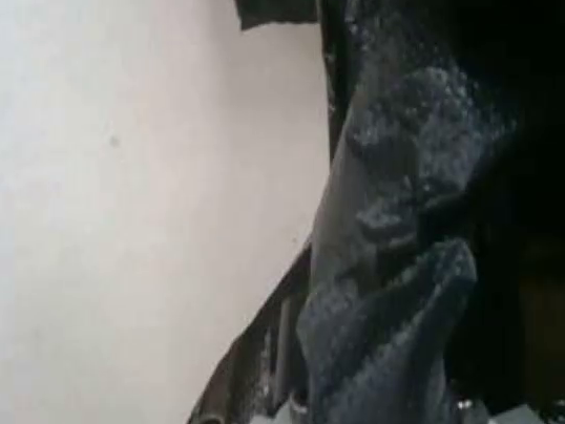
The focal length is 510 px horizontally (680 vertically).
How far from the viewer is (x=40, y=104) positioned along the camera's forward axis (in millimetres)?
388

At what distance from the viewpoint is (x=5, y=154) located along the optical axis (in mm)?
403

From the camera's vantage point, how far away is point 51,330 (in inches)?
19.27

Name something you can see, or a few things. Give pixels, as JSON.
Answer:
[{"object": "trash bag", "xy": [402, 203]}]

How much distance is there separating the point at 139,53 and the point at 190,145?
0.067 metres

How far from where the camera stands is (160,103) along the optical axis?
0.397 metres

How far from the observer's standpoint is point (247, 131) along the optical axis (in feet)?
1.366

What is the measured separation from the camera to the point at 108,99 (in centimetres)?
39.2

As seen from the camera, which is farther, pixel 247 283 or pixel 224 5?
pixel 247 283

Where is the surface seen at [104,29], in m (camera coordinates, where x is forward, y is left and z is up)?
(0.368, 0.123, 0.095)

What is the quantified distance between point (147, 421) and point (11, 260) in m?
0.201

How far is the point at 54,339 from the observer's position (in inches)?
19.49

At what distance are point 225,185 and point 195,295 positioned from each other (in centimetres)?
9.8

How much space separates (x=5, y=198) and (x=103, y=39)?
0.445 feet

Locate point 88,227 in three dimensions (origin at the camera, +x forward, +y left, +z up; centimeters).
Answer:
(44.2, 16.3, -1.1)

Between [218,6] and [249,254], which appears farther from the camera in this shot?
[249,254]

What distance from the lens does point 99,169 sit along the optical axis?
0.417 metres
